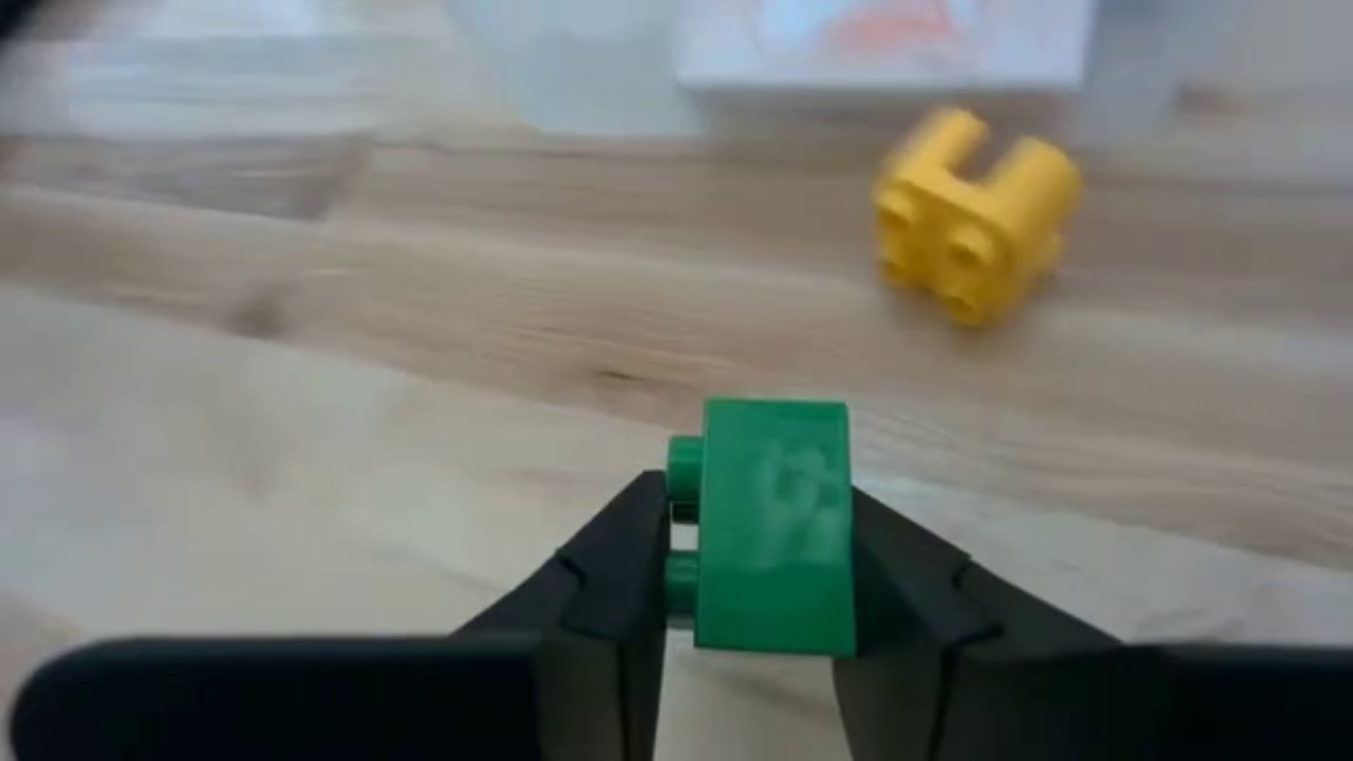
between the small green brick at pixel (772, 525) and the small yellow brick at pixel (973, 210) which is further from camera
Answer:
small yellow brick
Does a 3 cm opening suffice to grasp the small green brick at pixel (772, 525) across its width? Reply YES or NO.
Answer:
YES
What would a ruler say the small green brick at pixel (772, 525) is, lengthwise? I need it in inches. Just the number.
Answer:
1.2
